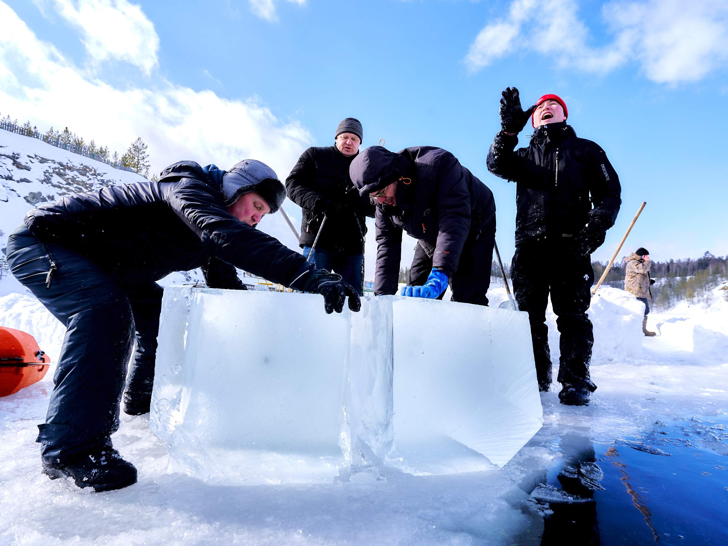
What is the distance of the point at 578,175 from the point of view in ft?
8.47

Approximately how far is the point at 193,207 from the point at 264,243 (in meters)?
0.29

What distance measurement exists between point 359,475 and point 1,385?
2.25 meters

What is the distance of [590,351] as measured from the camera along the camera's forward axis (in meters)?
2.49

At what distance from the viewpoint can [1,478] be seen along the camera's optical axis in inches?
46.1

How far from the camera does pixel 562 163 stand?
8.54ft

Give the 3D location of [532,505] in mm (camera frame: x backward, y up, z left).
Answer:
(-1076, -648, -468)

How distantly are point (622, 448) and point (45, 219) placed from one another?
2.38 meters

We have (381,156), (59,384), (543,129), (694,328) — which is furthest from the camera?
(694,328)

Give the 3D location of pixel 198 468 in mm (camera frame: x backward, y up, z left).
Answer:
(-1181, -604, 513)

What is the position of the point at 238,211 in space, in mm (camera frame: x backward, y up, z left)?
(-1612, 259, 530)

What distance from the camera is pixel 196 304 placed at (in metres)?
1.25

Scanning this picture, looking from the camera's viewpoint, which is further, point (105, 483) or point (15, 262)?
point (15, 262)

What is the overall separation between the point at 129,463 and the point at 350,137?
271 centimetres

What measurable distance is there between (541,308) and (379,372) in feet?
5.66

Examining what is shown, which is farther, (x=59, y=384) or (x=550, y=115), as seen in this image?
(x=550, y=115)

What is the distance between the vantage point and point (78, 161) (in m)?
27.6

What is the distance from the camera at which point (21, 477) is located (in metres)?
1.18

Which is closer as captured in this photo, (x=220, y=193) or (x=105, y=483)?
(x=105, y=483)

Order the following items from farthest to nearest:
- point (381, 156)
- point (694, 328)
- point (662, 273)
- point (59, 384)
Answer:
point (662, 273), point (694, 328), point (381, 156), point (59, 384)

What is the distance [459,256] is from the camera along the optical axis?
6.81 ft

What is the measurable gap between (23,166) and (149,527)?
101 feet

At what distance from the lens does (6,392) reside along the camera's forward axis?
7.20 ft
